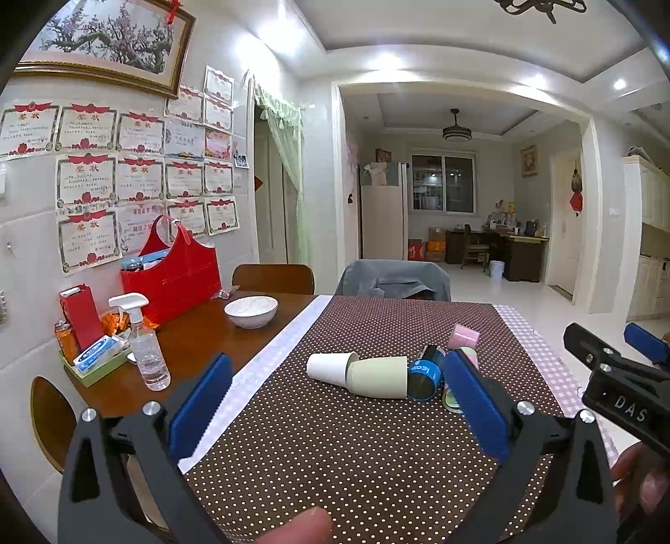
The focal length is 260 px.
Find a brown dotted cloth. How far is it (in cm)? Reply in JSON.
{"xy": [335, 440], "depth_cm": 34.3}
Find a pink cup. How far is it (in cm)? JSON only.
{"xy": [464, 337], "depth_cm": 53.7}
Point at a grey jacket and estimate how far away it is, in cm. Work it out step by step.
Pixel: (394, 280)
Opposite edges: (341, 276), (450, 283)
Size in the image = √((450 − 341)² + (283 − 276)²) = 109 px
True size ≈ 50.4 cm
Depth = focal length × true size ÷ size in the image = 260 × 50.4 ÷ 109 = 120.2 cm
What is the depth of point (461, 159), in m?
4.31
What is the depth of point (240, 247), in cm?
155.1
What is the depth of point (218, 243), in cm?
133.8
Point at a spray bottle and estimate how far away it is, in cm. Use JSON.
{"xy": [145, 347], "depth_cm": 41.5}
